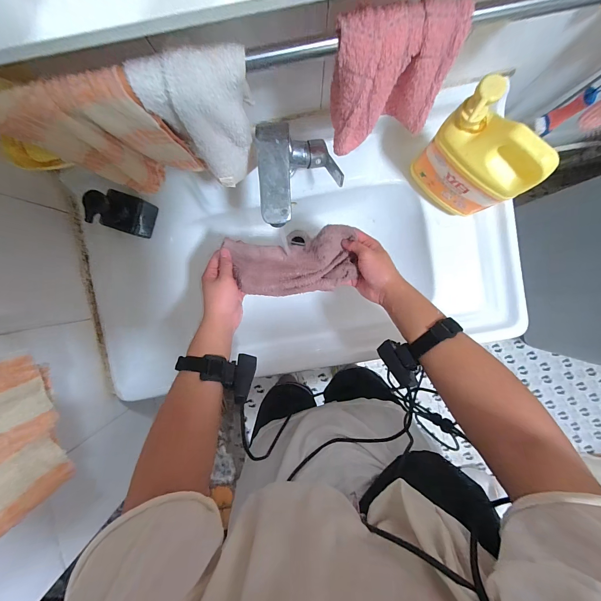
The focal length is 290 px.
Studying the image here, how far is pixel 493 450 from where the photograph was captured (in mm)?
319

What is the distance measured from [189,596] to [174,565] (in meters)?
0.027

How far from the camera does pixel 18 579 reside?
1.164ft

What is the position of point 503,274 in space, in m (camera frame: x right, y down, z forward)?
(0.380, -0.049, 0.547)

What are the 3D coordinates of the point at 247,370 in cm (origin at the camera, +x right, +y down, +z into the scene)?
(-8.1, 10.6, 44.6)

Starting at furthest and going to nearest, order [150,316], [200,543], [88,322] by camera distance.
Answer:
[150,316], [88,322], [200,543]

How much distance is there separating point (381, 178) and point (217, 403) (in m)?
0.493

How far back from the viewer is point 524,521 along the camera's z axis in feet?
0.761

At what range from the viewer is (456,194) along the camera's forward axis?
48.0cm

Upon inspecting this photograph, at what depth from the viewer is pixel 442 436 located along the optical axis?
53.8 centimetres

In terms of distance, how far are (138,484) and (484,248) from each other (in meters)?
0.658

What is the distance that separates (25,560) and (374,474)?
45.3 cm

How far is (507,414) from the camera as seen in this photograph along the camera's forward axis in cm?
31.0

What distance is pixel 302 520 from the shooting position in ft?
0.918

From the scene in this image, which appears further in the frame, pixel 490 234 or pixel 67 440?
pixel 490 234

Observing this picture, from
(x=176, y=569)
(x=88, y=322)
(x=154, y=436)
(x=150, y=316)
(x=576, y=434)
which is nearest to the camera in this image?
(x=176, y=569)

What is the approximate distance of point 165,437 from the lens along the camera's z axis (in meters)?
0.356

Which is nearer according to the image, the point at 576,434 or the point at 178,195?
the point at 178,195

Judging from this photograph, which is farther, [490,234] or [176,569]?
[490,234]

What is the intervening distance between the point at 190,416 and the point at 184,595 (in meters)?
0.180

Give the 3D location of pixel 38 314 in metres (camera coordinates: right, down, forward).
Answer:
(-0.408, 0.021, 0.456)

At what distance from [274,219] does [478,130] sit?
0.961ft

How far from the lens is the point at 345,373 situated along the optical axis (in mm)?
837
